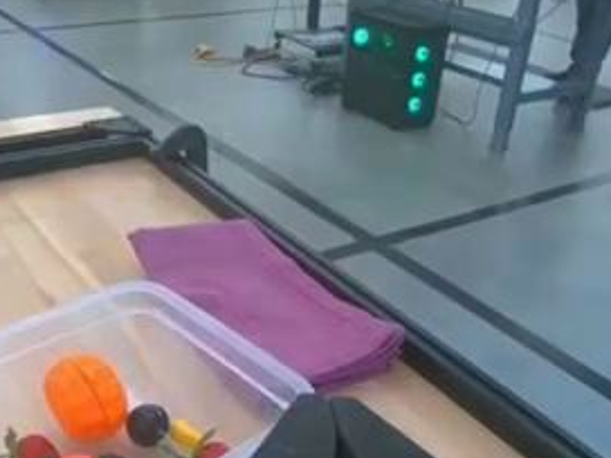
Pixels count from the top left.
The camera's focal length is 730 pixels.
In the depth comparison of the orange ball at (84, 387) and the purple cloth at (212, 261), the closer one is the orange ball.
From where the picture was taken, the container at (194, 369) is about eighteen inches away.
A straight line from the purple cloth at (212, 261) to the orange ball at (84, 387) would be eight inches long.
